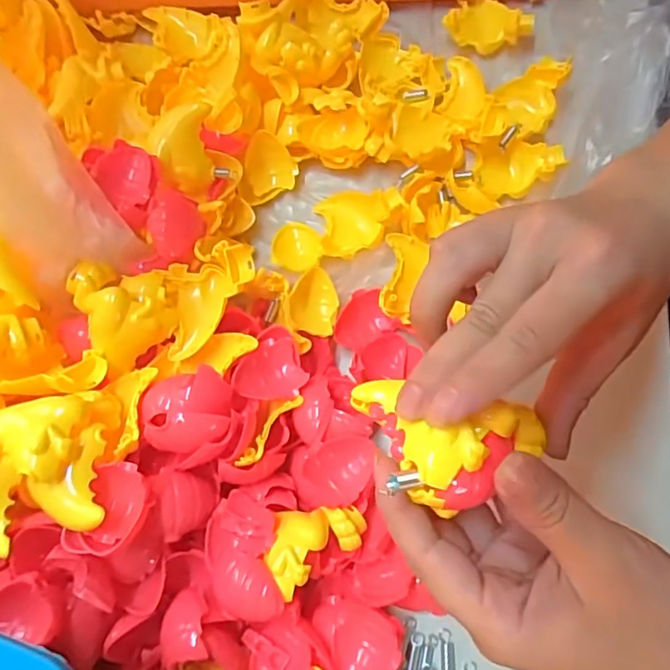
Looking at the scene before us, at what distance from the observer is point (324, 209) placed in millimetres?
425

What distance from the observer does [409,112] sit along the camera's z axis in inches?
15.60

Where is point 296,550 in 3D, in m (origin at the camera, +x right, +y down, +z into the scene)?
(-0.022, 0.121, 0.312)

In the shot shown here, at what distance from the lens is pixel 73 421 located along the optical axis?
29.5cm

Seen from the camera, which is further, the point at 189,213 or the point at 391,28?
the point at 391,28

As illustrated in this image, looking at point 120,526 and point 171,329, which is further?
point 171,329

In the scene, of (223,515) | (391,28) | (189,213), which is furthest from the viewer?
(391,28)

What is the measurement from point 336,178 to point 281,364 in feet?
0.531

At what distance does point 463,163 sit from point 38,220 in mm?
287

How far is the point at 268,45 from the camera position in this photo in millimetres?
429

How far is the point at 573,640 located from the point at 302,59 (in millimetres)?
391

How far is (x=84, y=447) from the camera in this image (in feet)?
0.981

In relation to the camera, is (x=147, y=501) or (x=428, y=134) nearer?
(x=147, y=501)

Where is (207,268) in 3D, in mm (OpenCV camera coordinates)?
(-82, -42, 359)

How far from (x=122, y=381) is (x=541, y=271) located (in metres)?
0.249

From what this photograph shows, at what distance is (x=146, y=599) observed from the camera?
0.316 metres

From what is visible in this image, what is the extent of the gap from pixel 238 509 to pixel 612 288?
234 millimetres

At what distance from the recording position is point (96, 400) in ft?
1.048

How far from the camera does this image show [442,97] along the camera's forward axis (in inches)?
16.58

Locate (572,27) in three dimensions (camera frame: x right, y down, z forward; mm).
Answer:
(179, -233, 419)

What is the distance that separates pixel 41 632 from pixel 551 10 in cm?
53.9

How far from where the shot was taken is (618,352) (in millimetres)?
226

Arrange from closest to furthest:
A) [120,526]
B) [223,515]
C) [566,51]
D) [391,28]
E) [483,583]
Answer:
[483,583], [120,526], [223,515], [566,51], [391,28]
